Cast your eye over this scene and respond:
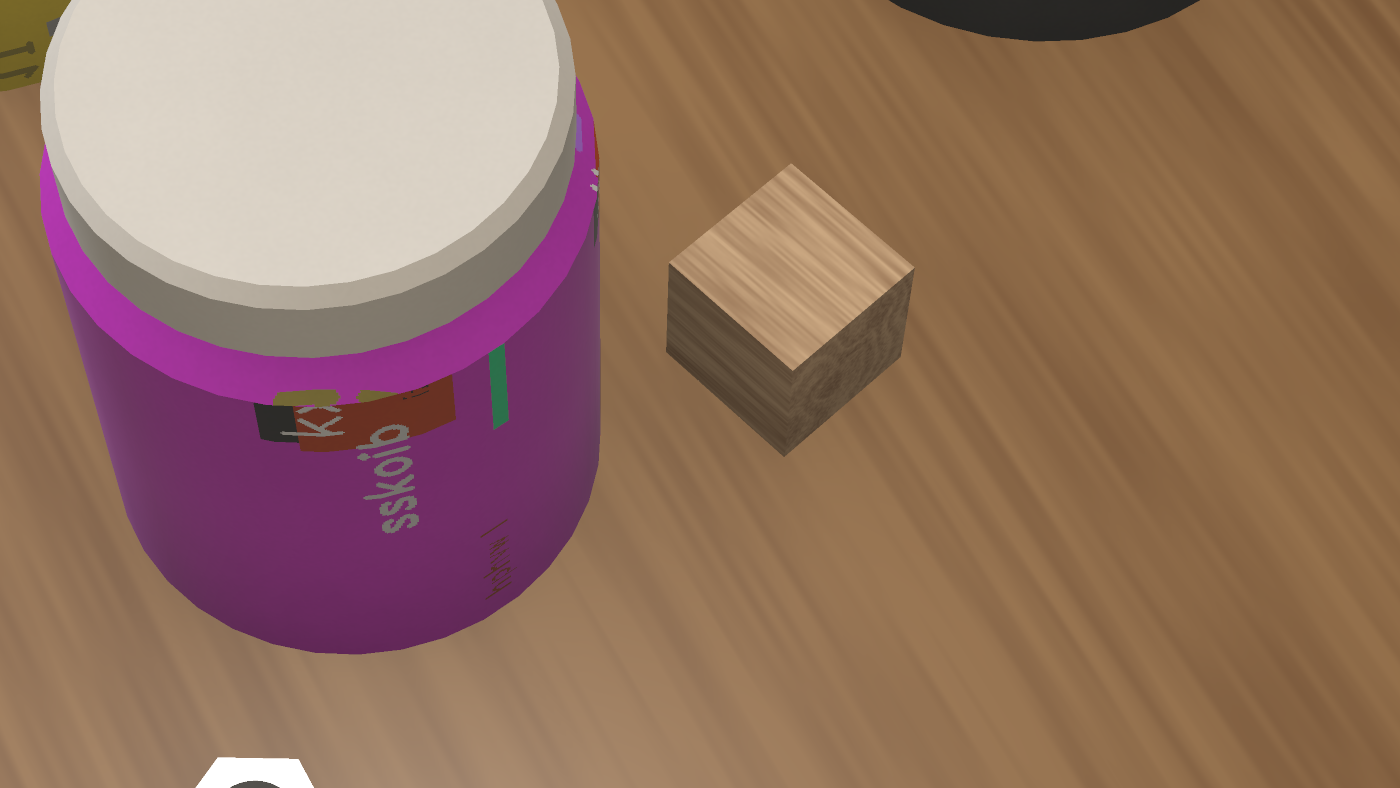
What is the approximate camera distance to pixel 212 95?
378mm

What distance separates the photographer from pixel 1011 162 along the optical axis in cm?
49.3

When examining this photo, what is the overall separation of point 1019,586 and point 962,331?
4.4cm

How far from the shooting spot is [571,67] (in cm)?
38.3

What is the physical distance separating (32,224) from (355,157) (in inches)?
4.94

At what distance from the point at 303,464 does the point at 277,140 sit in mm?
43

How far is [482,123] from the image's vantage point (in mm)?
377

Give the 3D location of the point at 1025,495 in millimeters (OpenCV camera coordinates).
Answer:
(49, 15, 463)

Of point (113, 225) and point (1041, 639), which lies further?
point (1041, 639)

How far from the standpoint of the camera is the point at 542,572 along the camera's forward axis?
1.467 feet

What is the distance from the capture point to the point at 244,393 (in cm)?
37.9

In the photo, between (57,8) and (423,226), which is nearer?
(423,226)

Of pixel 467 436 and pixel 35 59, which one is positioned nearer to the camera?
pixel 467 436

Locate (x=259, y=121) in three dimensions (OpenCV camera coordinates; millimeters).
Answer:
(-54, -33, 376)

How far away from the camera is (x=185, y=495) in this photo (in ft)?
1.346

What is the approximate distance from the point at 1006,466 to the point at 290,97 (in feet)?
0.453

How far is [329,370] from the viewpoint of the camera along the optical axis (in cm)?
37.8

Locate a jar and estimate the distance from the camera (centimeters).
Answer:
(333, 299), 36.5 centimeters
